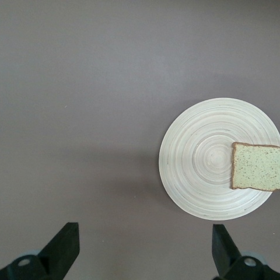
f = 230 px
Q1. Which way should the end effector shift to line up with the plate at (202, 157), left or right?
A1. For the plate at (202, 157), it's right.

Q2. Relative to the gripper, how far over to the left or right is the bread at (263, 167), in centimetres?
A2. That's 25.0 cm right.

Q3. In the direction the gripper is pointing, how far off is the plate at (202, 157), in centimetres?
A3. 39.7 cm in the pointing direction.

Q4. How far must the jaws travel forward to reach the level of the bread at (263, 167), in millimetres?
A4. That'd be 363 mm.

